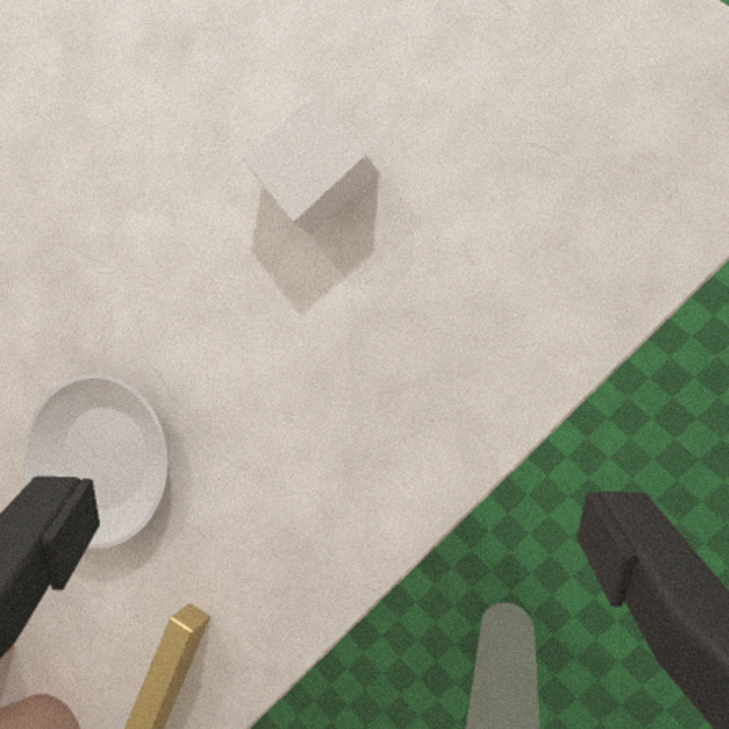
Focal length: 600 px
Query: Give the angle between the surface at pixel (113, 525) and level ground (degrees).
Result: 29 deg
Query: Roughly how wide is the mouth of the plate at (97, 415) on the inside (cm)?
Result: 13.2 cm
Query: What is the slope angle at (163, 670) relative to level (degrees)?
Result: 1 deg
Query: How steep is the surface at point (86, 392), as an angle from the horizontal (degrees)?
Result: 30 deg
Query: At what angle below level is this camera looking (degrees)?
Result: 76 deg
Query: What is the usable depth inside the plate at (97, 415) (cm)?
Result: 1.4 cm
